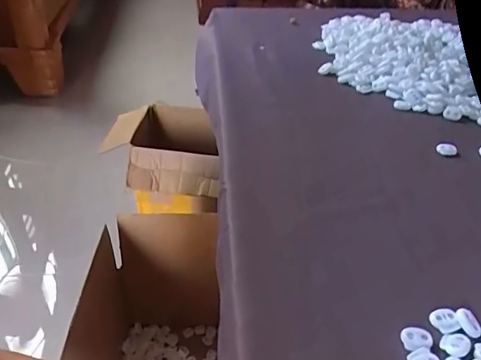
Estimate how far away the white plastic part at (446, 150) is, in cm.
53.7
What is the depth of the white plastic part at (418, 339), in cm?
33.7
